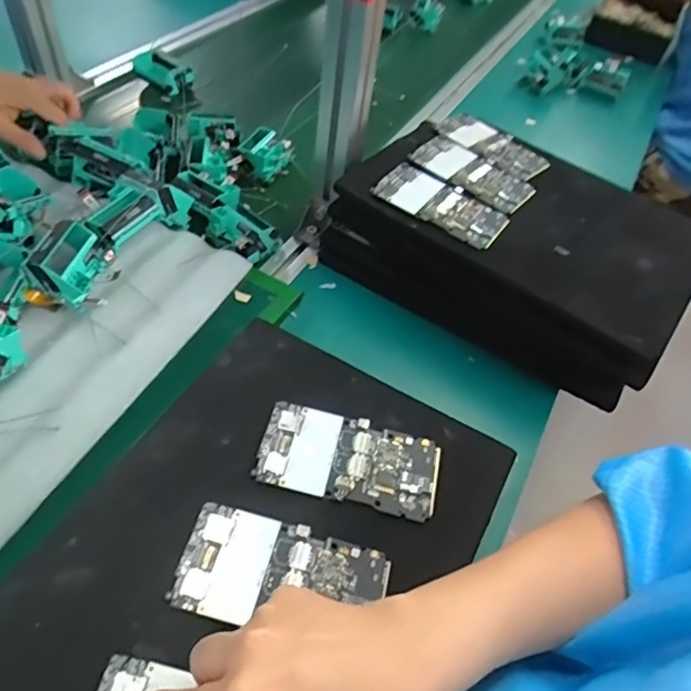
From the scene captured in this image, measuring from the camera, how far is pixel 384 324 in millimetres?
582

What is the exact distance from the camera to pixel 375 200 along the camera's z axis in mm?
535

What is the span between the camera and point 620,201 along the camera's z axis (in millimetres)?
612

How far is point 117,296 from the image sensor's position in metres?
0.51

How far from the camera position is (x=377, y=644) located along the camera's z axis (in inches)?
10.26

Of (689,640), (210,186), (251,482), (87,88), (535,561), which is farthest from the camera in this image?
(87,88)

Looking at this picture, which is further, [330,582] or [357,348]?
[357,348]

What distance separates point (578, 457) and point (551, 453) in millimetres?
81

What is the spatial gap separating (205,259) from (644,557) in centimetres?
45.2

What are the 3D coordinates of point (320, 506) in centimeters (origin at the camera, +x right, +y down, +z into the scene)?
(-1.8, 11.1, 38.2)

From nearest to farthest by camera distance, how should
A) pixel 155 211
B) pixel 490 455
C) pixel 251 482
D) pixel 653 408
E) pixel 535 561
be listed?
pixel 535 561 → pixel 251 482 → pixel 490 455 → pixel 155 211 → pixel 653 408

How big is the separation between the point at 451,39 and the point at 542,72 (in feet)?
0.62

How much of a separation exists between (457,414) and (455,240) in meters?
0.17

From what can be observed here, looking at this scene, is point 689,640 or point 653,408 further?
point 653,408

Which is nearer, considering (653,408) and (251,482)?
(251,482)

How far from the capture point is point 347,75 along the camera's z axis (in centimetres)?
48.9

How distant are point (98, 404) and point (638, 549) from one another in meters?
0.40

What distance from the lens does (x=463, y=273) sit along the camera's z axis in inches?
20.17

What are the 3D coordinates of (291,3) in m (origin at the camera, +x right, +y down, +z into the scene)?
(-0.085, -0.540, 0.874)

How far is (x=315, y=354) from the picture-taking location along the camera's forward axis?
1.534 feet

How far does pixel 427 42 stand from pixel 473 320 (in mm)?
618

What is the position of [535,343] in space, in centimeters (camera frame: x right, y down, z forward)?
(17.5, -0.2, 51.0)

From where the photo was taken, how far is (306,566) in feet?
1.16
